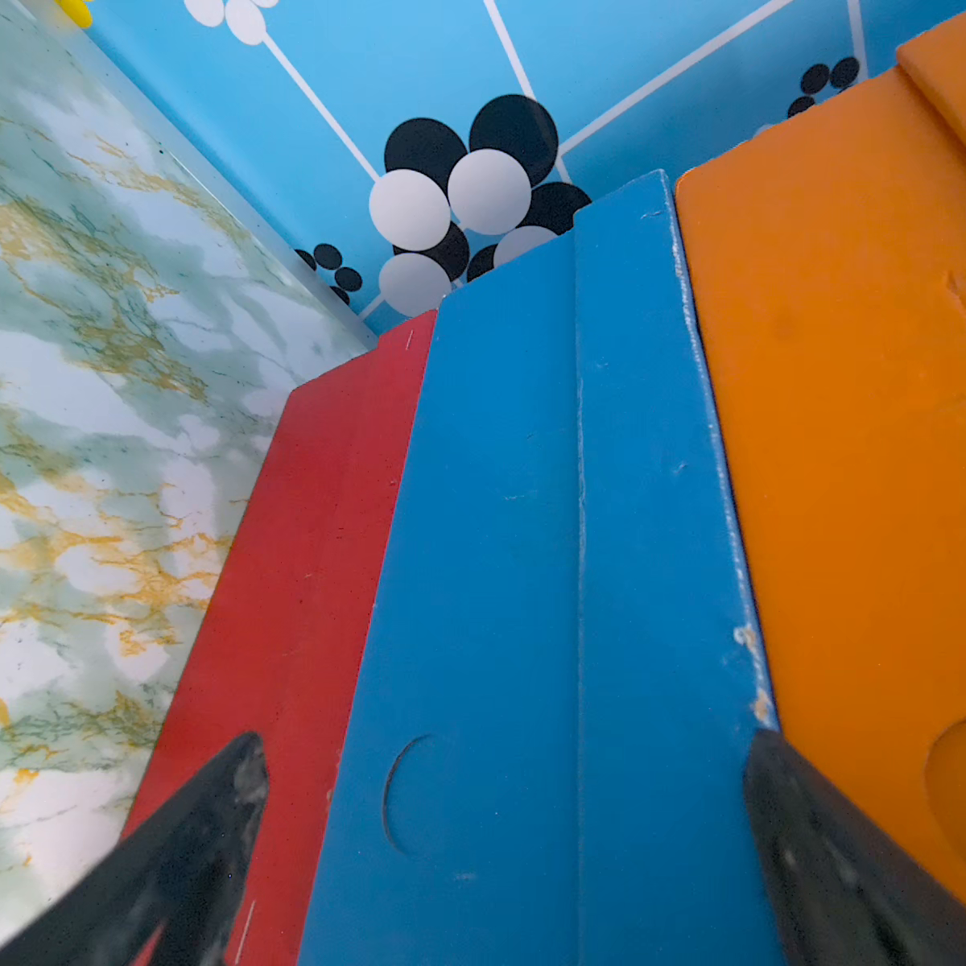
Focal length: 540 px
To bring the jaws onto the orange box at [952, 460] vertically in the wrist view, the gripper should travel 3.3 cm up.
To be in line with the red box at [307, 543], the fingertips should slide 8.6 cm left.
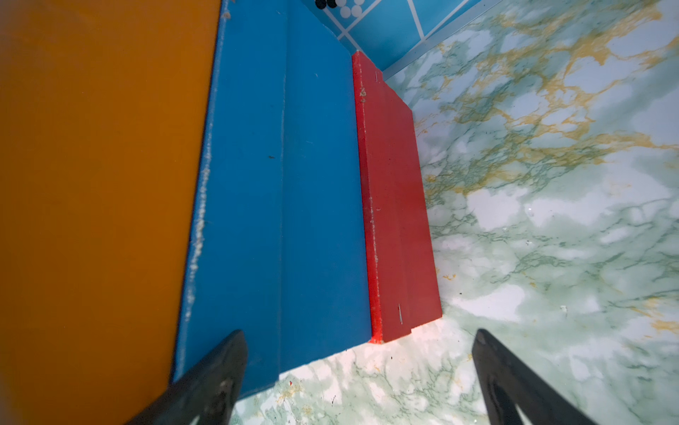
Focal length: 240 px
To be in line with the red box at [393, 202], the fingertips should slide 3.6 cm right.
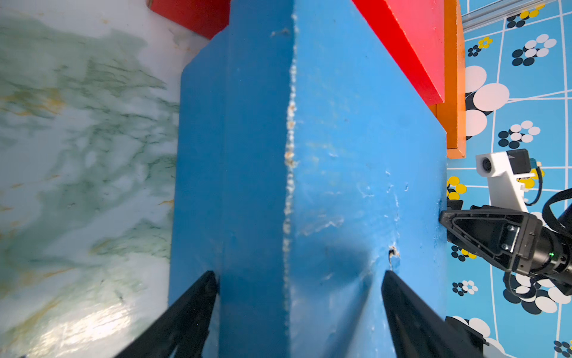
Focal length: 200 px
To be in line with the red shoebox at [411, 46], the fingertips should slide 9.4 cm right.
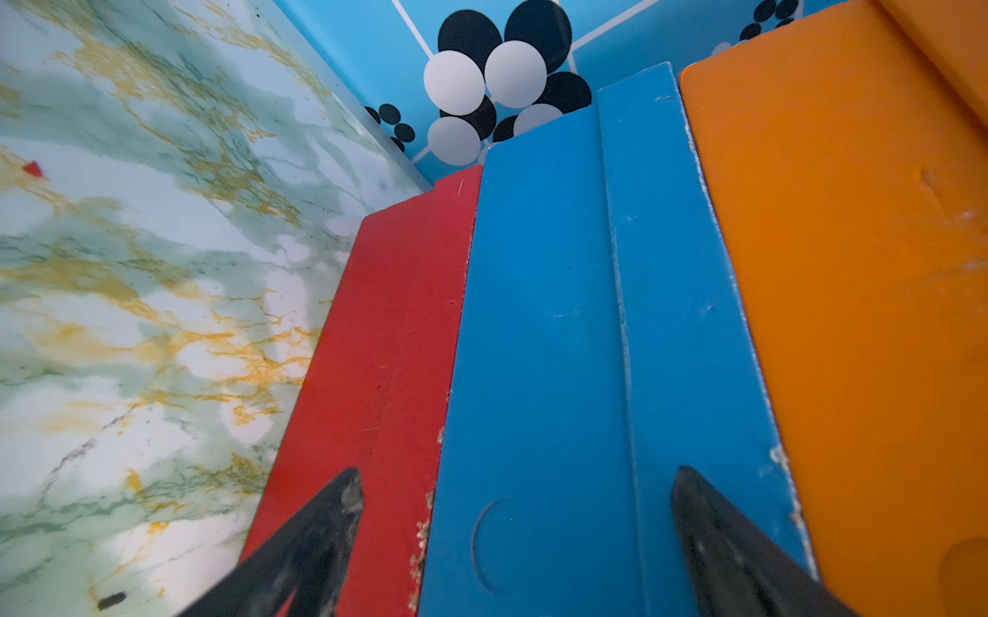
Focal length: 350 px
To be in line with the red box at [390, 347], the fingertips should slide 6.9 cm left.
